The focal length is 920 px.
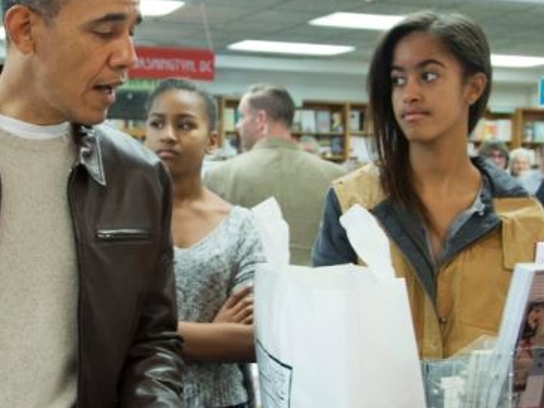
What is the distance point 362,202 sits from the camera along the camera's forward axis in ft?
6.11

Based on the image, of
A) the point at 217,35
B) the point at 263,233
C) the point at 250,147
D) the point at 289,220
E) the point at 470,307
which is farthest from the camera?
the point at 217,35

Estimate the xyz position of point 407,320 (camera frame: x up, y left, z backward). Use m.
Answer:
(-0.14, -0.16, -1.12)

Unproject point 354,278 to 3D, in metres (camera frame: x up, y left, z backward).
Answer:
(-0.09, -0.10, -1.15)

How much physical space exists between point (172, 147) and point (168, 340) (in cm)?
99

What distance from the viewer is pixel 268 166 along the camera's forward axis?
12.8ft

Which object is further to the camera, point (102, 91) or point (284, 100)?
point (284, 100)

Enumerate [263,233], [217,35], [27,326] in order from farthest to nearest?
[217,35], [263,233], [27,326]

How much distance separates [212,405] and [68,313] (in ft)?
2.48

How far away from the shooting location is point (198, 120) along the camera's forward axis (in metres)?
2.58

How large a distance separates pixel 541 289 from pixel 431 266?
542mm

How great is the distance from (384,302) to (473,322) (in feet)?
2.32

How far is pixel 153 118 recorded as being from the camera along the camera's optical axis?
8.59ft

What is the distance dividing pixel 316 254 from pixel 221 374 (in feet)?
1.66

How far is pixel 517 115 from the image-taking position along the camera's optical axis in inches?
640

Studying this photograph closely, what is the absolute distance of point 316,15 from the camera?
393 inches

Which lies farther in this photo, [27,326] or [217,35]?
[217,35]

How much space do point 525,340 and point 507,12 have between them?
29.9 ft

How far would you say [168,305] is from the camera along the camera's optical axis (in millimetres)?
1652

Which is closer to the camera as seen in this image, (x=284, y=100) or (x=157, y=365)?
(x=157, y=365)

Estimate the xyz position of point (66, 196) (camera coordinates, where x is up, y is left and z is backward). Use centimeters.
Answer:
(1, 36, -157)

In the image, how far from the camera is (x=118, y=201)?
1592 millimetres

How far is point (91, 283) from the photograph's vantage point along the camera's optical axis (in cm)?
151
